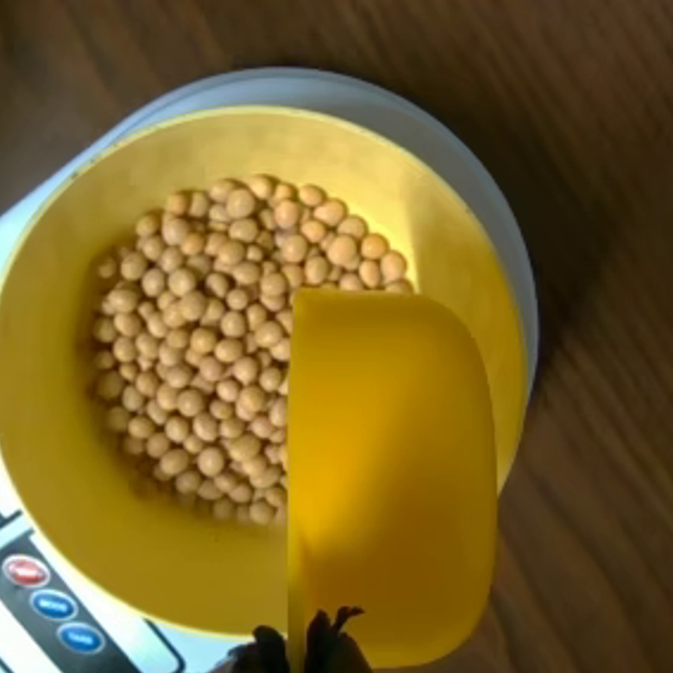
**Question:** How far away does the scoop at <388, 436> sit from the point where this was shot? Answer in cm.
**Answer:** 12.0 centimetres.

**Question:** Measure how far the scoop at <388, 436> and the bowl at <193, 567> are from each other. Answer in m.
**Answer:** 0.096 metres

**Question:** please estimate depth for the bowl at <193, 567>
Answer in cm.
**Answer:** 20.0 centimetres.

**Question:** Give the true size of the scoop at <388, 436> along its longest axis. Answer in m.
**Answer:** Best guess, 0.060 metres.

